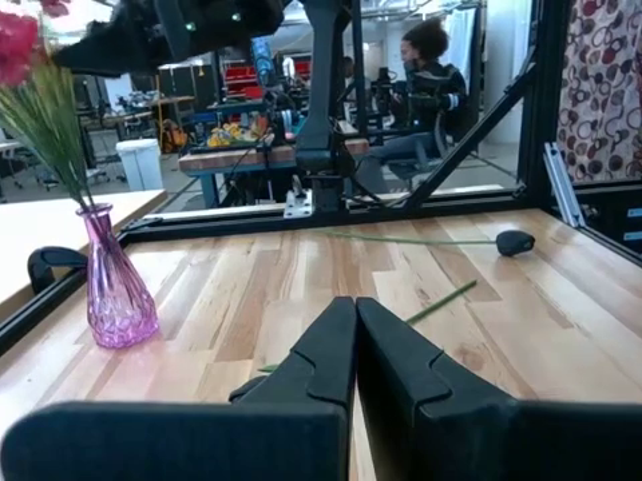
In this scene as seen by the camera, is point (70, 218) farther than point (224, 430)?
Yes

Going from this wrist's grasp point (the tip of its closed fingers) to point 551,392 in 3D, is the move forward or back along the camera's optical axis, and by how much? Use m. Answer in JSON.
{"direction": "forward", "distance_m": 0.223}

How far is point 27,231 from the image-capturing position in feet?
2.974

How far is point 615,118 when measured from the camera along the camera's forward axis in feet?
8.856

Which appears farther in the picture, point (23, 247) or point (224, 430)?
point (23, 247)

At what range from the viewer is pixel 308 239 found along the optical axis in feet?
2.305

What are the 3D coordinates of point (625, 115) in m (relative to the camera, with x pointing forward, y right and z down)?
(2.619, 1.847, -0.758)

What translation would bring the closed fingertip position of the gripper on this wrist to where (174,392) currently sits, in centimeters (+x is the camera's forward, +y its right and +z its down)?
(26.5, -13.7, 11.2)

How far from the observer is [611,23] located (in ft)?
8.877

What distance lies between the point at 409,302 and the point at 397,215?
0.294 meters

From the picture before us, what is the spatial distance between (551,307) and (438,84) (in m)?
1.362

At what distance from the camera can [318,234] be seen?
2.381 ft

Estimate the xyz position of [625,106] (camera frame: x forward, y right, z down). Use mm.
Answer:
(2617, 1845, -814)

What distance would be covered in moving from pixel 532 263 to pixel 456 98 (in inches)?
47.12

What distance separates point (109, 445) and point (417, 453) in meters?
0.043

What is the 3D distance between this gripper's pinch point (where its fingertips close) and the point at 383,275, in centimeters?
45.1

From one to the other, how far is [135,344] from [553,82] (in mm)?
708

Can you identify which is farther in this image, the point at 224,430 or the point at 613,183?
the point at 613,183

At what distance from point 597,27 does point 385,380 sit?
3577 millimetres

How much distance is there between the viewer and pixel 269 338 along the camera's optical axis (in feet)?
1.450

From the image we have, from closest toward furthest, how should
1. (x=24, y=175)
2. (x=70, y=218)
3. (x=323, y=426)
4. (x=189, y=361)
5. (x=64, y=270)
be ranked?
(x=323, y=426) → (x=189, y=361) → (x=64, y=270) → (x=70, y=218) → (x=24, y=175)

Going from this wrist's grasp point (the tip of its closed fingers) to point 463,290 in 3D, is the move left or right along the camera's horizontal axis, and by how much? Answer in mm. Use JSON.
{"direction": "right", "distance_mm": 154}

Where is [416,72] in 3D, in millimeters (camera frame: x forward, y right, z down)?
(1728, 380, -668)

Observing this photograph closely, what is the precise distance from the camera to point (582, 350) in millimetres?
376

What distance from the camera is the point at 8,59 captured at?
0.348 m

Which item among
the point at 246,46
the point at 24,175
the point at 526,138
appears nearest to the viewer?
the point at 246,46

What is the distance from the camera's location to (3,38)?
339 millimetres
